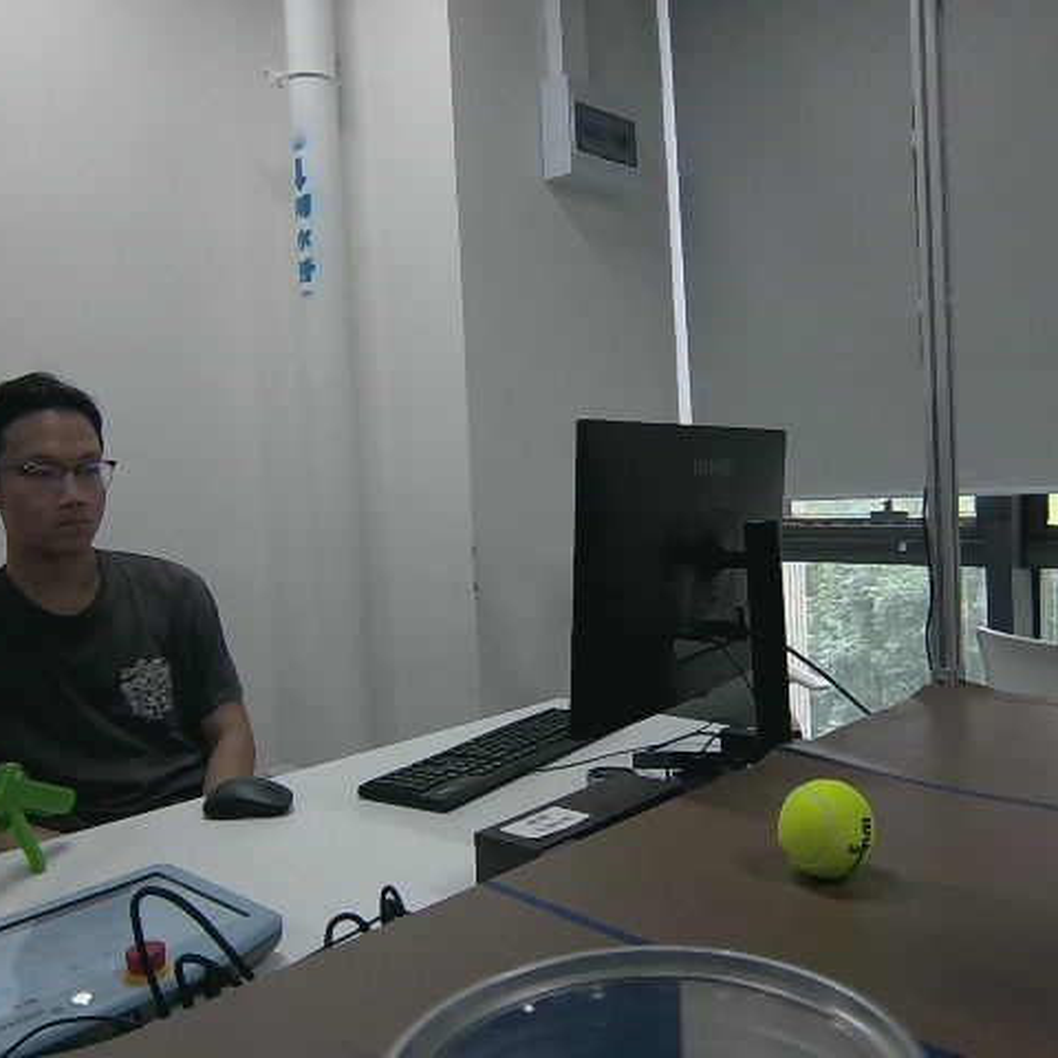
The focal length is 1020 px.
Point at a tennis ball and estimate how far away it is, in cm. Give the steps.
Pixel: (827, 821)
Opposite edges: (791, 862), (860, 793)
Apparent span = √((860 - 791)² + (862 - 793)²) = 98 px
Actual span ≈ 6.9 cm
Distance from the camera = focal length × actual span / apparent span = 1020 × 6.9 / 98 = 71.8 cm
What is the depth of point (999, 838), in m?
0.785
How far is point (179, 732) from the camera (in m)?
1.642
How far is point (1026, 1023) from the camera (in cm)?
53.3
